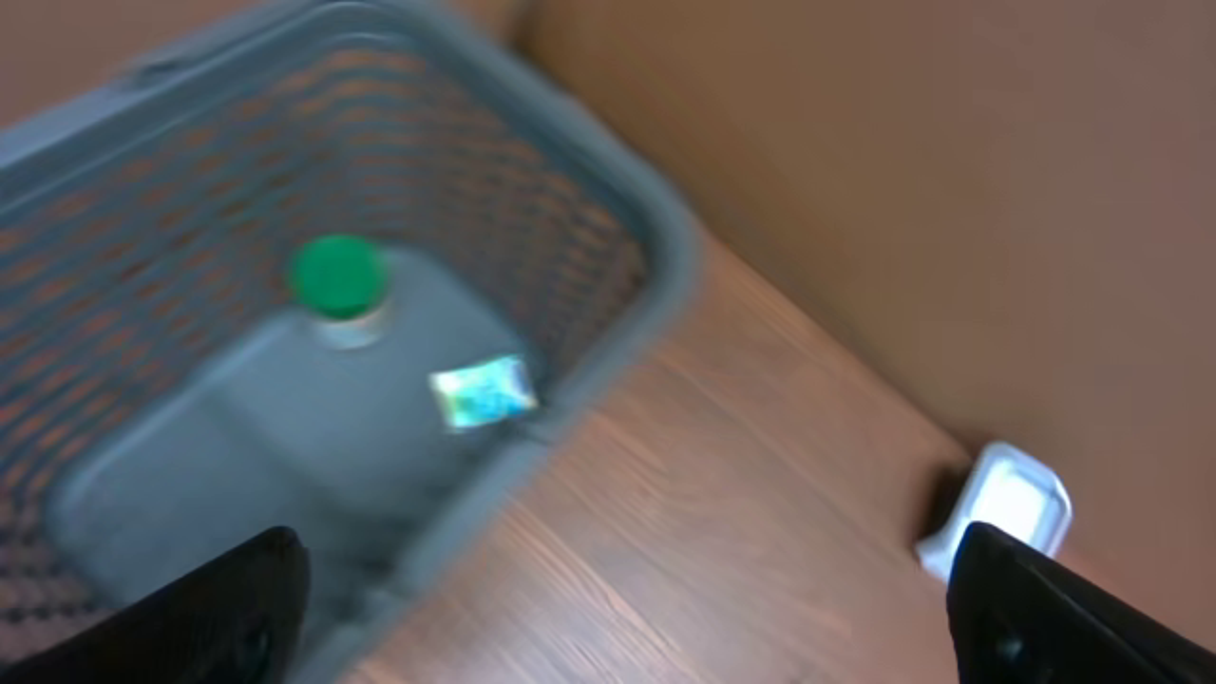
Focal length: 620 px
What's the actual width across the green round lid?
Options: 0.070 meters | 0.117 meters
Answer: 0.070 meters
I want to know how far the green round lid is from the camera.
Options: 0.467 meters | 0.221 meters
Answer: 0.467 meters
